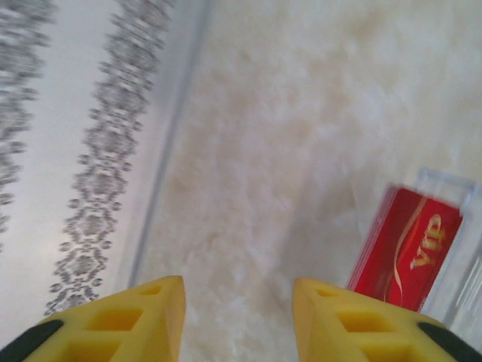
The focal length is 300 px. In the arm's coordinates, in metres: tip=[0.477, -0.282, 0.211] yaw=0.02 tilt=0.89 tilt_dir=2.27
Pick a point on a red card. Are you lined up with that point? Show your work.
Red card: at (407, 257)
Where the gripper would land if lowered straight down: (381, 261)
Gap right in the picture ≈ 0.033 m
Gap up in the picture ≈ 0.007 m
Picture right, in the arm's axes = (cos(yaw), sin(yaw)) = (cos(0.02), sin(0.02)) = (1.000, 0.020)
Picture up, in the arm's axes = (-sin(yaw), cos(yaw)) = (-0.020, 1.000)
Move = gap right × picture right + gap up × picture up = 0.033 × (1.000, 0.020) + 0.007 × (-0.020, 1.000) = (0.033, 0.008) m
Goal = tip + move = (0.477, -0.282) + (0.033, 0.008) = (0.510, -0.274) m
Distance to move = √(0.033² + 0.008²) = 0.034 m
Lined up (within 0.02 m)? 0.034 ≥ 0.02, so no
